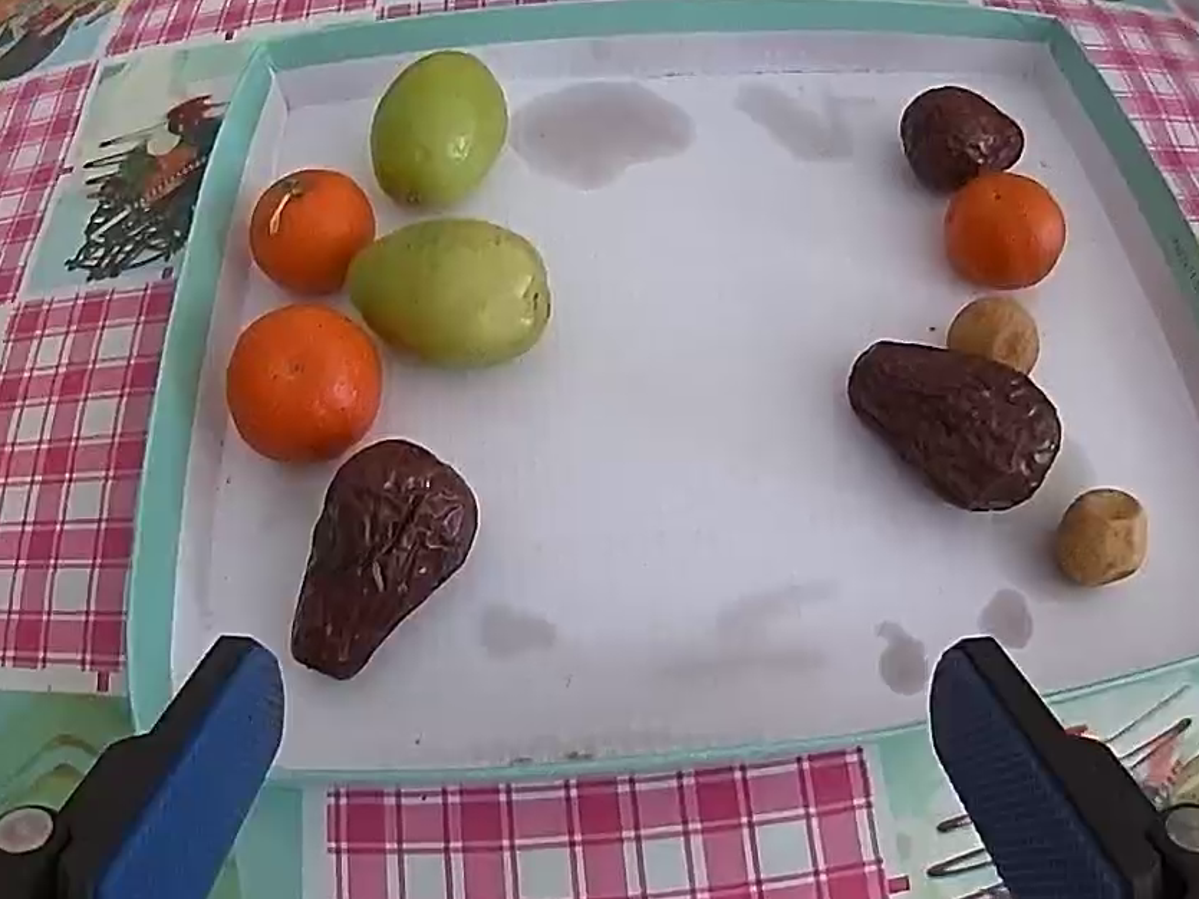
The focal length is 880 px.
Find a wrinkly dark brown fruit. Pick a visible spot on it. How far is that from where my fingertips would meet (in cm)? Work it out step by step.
Where the fingertips would meet: at (608, 650), depth ≈ 12.9 cm
Wrinkly dark brown fruit: at (392, 532), depth ≈ 17.9 cm
Forward = object depth - fingertip depth = 17.9 - 12.9 = 5.0 cm
Right of the fingertips ≈ -4.5 cm
Down from the fingertips ≈ -1.0 cm
Total distance = sqrt(forward^2 + right^2 + down^2) = sqrt(5.0^2 + (-4.5)^2 + (-1.0)^2) = 6.8 cm
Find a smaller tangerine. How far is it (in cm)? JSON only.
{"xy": [313, 220], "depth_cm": 22.3}
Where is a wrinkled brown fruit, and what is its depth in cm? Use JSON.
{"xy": [959, 135], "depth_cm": 24.2}
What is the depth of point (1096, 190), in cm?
26.7
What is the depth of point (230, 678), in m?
0.096
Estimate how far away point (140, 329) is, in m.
0.242
